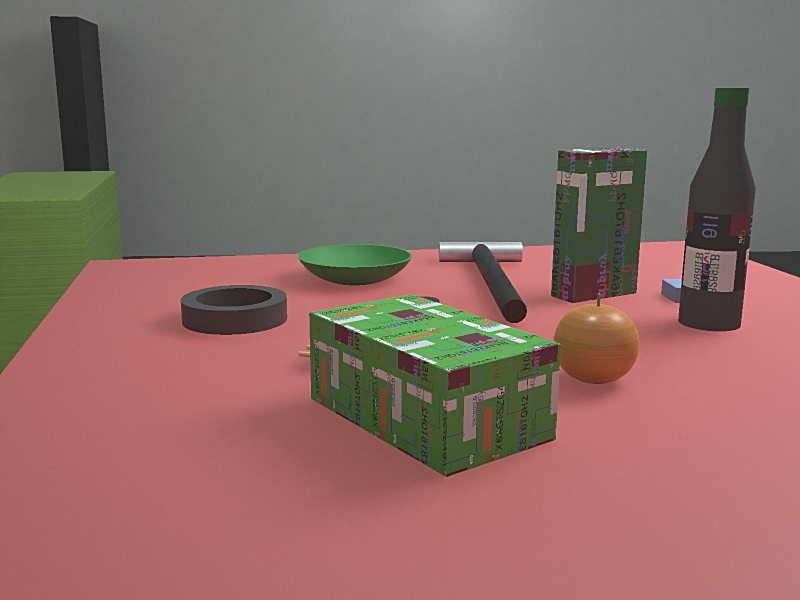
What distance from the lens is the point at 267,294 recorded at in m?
0.89

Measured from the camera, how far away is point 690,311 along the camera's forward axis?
0.85 meters

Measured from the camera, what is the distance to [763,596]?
1.337 feet

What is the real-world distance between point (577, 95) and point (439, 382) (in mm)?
3916

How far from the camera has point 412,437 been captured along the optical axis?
1.805 ft

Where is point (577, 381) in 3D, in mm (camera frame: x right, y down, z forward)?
(145, 66, 696)

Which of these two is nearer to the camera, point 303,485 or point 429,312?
point 303,485

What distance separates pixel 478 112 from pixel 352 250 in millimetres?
3231

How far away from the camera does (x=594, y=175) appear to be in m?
0.91

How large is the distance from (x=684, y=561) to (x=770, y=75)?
4.33m

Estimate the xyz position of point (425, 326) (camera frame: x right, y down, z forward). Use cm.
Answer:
(1.8, 1.9, 60.1)

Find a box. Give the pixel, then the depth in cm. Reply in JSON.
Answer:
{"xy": [597, 223], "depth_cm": 93.0}

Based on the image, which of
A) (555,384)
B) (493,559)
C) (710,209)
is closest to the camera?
(493,559)

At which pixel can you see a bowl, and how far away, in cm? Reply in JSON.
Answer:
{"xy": [355, 259], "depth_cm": 109.6}

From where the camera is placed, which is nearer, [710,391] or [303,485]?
[303,485]

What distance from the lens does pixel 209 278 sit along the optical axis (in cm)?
104.9

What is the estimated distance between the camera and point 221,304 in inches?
35.38

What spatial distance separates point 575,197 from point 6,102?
12.573 ft

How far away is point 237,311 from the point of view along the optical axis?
0.81 metres
